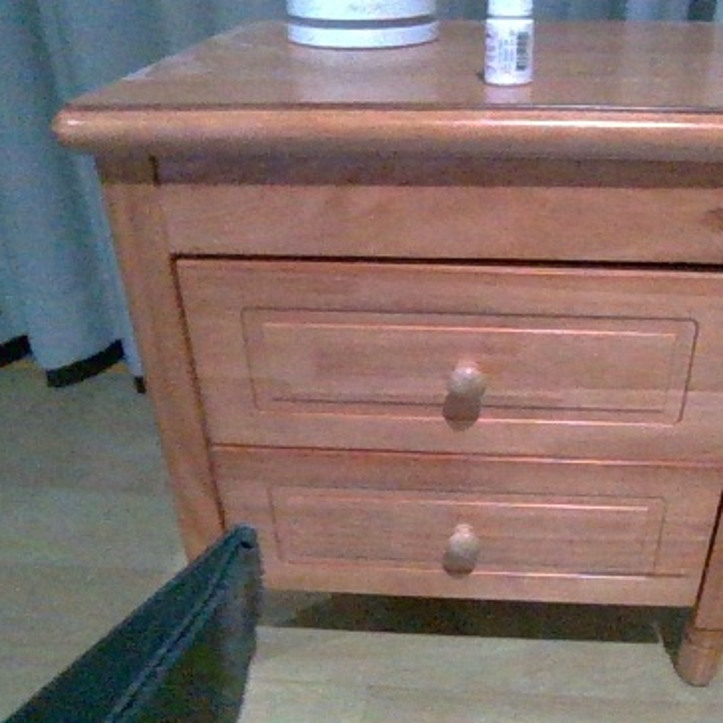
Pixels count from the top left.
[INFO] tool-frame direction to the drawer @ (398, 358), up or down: down
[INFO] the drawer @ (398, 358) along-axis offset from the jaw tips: 39 centimeters
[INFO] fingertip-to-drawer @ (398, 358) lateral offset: left by 5 centimeters
